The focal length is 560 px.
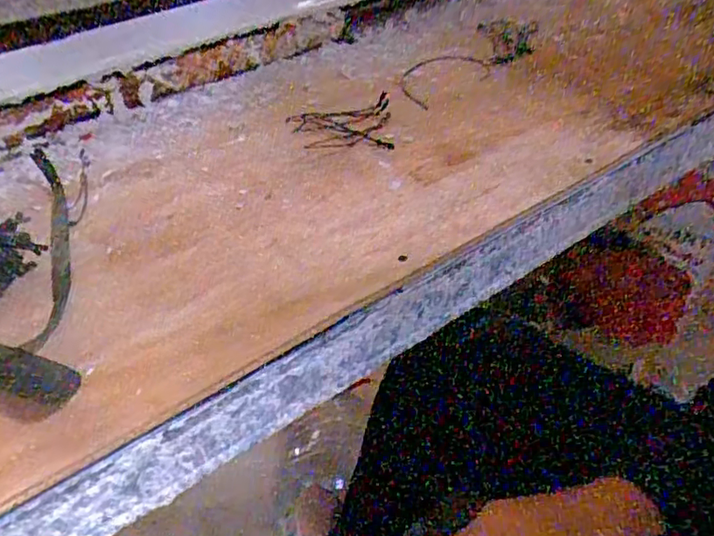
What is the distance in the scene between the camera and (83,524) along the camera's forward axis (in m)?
0.365

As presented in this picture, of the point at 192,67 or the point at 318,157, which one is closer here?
the point at 318,157

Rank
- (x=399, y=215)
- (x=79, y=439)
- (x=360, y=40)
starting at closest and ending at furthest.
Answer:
(x=79, y=439) < (x=399, y=215) < (x=360, y=40)

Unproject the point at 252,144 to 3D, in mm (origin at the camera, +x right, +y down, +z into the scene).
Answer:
(-114, -134, 610)

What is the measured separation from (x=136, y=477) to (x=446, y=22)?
0.795 metres

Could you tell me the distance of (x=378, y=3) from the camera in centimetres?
88.1

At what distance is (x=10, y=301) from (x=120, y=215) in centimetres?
12.7

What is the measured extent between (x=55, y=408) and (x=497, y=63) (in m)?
0.658

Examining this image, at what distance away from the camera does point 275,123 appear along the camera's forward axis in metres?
0.650

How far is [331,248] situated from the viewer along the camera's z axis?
0.472 meters

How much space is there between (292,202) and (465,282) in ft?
0.573

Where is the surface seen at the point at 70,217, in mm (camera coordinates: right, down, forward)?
(-263, -46, 516)

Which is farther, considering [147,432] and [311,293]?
[311,293]

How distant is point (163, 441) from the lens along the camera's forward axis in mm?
371

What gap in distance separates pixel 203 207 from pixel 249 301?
145mm

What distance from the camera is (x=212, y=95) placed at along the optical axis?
70.8cm

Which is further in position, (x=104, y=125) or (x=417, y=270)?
(x=104, y=125)

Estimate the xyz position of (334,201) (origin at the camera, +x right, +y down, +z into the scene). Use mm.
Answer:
(-21, -62, 524)

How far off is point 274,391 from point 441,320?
173mm

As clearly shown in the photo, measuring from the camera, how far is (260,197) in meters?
0.534

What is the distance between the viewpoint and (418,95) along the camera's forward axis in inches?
27.04

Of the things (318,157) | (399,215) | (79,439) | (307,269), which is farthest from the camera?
(318,157)

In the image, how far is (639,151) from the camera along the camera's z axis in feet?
1.830
